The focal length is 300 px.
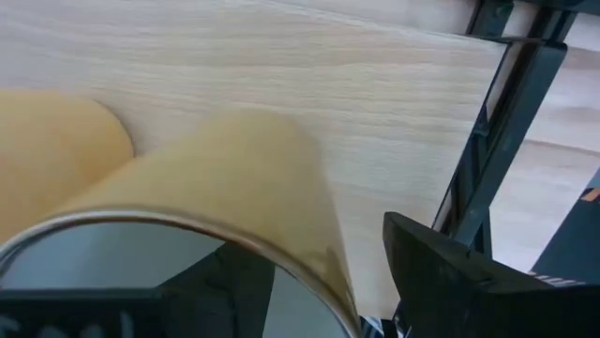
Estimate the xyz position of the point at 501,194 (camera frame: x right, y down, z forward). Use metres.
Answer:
(0.230, 0.028, 0.345)

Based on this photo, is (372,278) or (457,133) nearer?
(457,133)

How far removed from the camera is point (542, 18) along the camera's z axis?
0.253 meters

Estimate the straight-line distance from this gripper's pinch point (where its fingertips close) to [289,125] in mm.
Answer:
79

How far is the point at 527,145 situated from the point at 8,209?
404 millimetres

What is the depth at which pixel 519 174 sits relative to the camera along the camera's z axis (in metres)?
0.333

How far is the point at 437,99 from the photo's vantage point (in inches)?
6.34

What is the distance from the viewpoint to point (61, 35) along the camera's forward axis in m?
0.163

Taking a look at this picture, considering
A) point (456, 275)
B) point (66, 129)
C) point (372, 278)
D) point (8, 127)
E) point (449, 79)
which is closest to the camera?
point (456, 275)

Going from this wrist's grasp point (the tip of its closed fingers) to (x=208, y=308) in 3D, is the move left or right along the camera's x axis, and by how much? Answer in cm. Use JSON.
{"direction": "left", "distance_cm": 2.6}

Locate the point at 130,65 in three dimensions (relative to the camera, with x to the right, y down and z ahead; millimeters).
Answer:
(-94, -58, 167)

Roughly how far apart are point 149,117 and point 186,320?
165 mm

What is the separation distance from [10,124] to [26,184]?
26mm

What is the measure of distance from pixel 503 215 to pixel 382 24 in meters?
0.317

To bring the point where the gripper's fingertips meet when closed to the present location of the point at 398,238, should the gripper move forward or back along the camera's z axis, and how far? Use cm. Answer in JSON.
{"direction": "back", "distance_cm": 1.9}

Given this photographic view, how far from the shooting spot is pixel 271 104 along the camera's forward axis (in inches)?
6.71

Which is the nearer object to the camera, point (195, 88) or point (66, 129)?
point (66, 129)

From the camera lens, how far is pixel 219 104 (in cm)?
17.3

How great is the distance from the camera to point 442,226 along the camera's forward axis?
185mm

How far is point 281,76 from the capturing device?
0.163m

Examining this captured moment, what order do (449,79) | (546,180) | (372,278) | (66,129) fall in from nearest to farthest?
1. (66,129)
2. (449,79)
3. (372,278)
4. (546,180)

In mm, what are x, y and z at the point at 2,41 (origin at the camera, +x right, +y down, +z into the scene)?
(-166, -71, 168)

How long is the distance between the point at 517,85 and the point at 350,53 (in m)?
0.076

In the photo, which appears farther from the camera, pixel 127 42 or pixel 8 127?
pixel 127 42

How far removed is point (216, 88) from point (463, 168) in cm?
14.5

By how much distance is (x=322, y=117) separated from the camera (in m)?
0.171

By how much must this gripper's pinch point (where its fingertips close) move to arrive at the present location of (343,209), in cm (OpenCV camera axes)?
(1.7, 0.7, 8.7)
